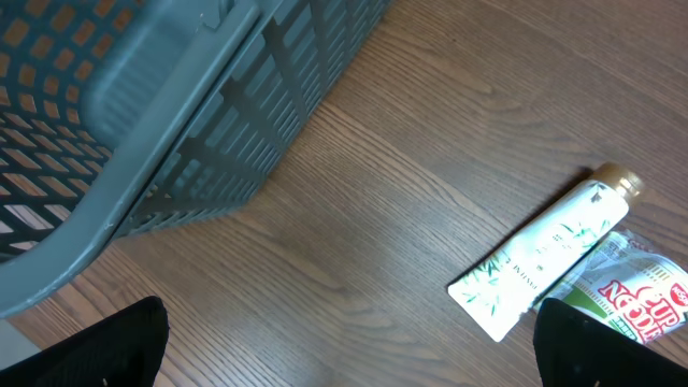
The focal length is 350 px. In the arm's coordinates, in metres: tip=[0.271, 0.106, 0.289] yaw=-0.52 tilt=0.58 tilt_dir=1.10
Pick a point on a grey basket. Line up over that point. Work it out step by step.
Grey basket: at (152, 125)
Where the gripper would land: (352, 256)
Gap right in the image ≈ -0.078 m
Gap up in the image ≈ 0.066 m
Image right, in the arm's axes = (cos(yaw), sin(yaw)) = (cos(-0.52), sin(-0.52)) = (0.868, -0.497)
Image up, in the arm's axes = (-sin(yaw), cos(yaw)) = (0.497, 0.868)
Move = gap right × image right + gap up × image up = -0.078 × (0.868, -0.497) + 0.066 × (0.497, 0.868) = (-0.035, 0.096) m
Target = tip + move = (0.271, 0.106) + (-0.035, 0.096) = (0.236, 0.202) m
Distance to move = √((-0.035)² + 0.096²) = 0.102 m
Lined up to begin with (within 0.02 m)? 0.102 ≥ 0.02, so no
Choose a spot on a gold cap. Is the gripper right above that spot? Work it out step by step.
Gold cap: at (613, 173)
Where the gripper would land: (352, 256)
Gap right in the image ≈ 0.263 m
Gap up in the image ≈ 0.087 m
Image right, in the arm's axes = (cos(yaw), sin(yaw)) = (cos(-0.52), sin(-0.52)) = (0.868, -0.497)
Image up, in the arm's axes = (-sin(yaw), cos(yaw)) = (0.497, 0.868)
Move = gap right × image right + gap up × image up = 0.263 × (0.868, -0.497) + 0.087 × (0.497, 0.868) = (0.272, -0.055) m
Target = tip + move = (0.271, 0.106) + (0.272, -0.055) = (0.543, 0.051) m
Distance to move = √(0.272² + (-0.055)²) = 0.278 m
Lined up (within 0.02 m)? 0.278 ≥ 0.02, so no
